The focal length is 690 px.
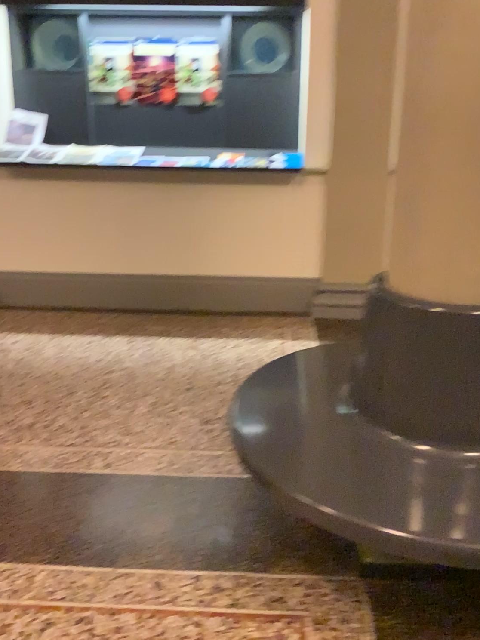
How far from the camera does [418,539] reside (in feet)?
5.49

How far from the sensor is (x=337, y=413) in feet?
7.27

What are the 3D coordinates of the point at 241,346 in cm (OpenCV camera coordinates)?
(0, 15, 399)

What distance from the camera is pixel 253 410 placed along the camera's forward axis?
228 centimetres

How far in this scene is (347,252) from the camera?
448cm

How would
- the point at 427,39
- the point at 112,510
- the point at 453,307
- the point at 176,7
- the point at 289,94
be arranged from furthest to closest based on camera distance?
the point at 289,94, the point at 176,7, the point at 112,510, the point at 453,307, the point at 427,39

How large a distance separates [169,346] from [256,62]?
2.08 m

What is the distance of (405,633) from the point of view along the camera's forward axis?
194cm

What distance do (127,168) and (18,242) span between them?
35.8 inches

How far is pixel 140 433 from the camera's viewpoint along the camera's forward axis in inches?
118

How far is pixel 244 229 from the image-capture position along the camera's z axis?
4.53 m

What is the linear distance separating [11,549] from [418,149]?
5.80ft

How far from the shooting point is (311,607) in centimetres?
203

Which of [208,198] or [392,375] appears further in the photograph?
[208,198]

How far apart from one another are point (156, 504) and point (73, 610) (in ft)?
1.79

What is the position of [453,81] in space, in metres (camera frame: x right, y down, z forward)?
(0.57, -0.63, 1.79)

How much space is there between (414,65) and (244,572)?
5.17 feet

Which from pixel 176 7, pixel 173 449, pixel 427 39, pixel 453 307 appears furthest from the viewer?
pixel 176 7

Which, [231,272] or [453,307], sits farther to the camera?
[231,272]

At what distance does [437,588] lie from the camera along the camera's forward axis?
2.11 meters

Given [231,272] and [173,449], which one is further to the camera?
[231,272]

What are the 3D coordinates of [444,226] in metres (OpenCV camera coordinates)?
(0.58, -0.26, 1.93)

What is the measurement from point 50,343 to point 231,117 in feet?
6.36
